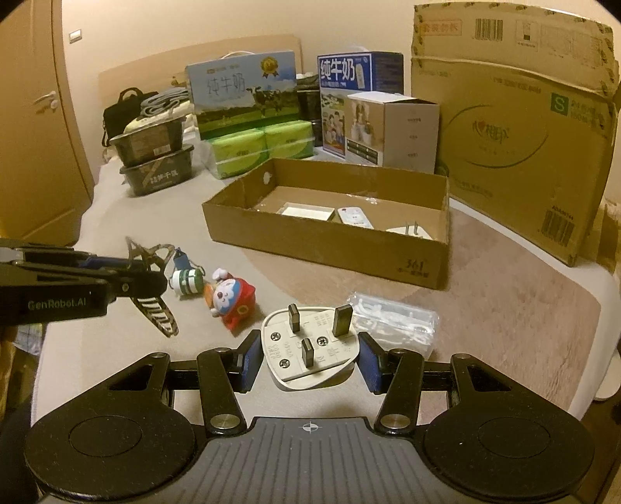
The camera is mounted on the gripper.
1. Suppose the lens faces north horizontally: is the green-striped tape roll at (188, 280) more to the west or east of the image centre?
west
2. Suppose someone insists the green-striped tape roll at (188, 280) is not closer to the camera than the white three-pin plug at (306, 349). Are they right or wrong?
right
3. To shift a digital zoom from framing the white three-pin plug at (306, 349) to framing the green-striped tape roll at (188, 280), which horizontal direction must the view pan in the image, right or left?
left
